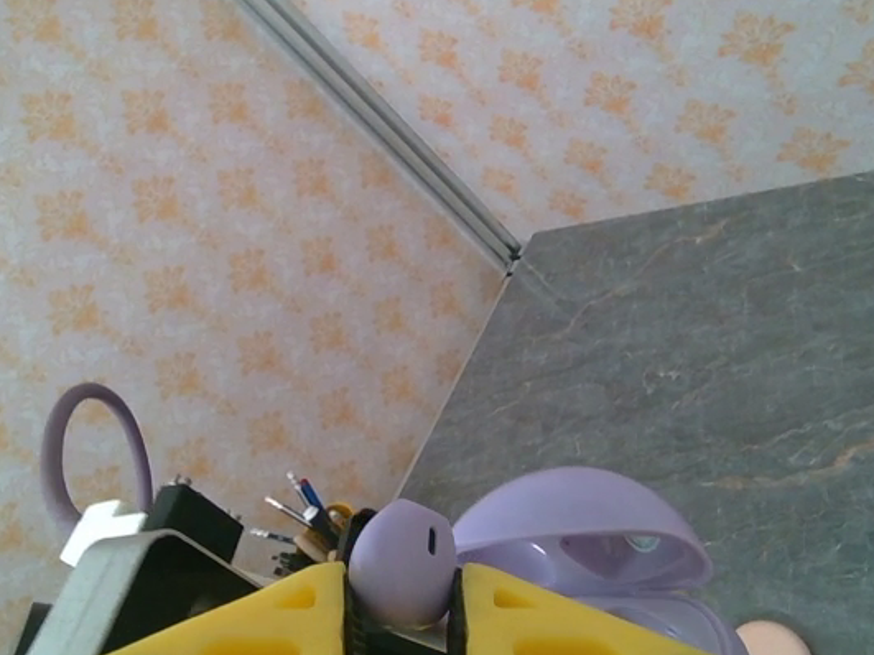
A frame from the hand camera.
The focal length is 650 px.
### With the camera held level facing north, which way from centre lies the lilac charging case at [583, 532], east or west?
east

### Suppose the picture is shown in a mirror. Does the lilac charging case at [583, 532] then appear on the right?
no

